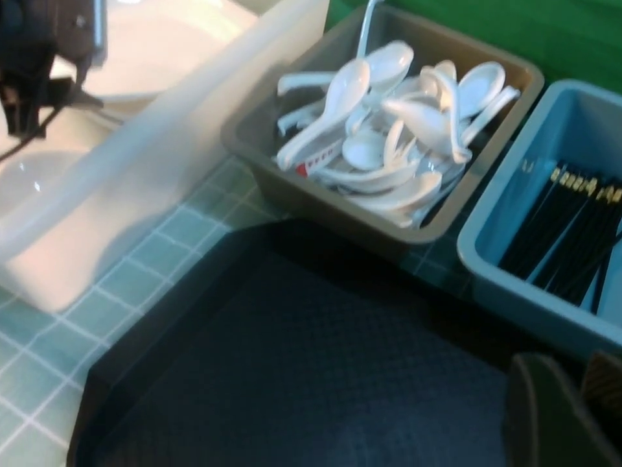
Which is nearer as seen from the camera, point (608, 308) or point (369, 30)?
point (608, 308)

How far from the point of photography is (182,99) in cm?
49.7

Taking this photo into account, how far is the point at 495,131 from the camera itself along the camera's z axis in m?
0.56

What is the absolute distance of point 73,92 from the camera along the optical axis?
514 millimetres

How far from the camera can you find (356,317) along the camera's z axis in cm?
52.8

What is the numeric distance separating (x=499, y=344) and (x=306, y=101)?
0.31 meters

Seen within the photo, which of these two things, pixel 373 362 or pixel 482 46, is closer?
pixel 373 362

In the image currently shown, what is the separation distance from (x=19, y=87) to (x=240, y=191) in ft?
0.72

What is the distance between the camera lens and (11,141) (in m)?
0.66

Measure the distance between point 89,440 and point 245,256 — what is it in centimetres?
19.4

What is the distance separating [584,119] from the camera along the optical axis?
24.50 inches

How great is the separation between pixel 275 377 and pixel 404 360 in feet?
0.37

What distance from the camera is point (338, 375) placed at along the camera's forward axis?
0.49 m

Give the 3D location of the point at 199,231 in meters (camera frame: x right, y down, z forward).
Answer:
(-0.109, -0.002, 0.586)

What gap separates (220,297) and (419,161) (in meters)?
0.22

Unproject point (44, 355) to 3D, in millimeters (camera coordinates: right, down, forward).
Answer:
(-217, 99, 499)

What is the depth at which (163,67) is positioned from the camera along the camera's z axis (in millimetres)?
667

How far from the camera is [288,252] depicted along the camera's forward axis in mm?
571

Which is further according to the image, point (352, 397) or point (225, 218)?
point (225, 218)

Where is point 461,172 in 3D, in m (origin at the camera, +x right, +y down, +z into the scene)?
(0.142, -0.057, 0.545)

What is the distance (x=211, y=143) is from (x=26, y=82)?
174 millimetres
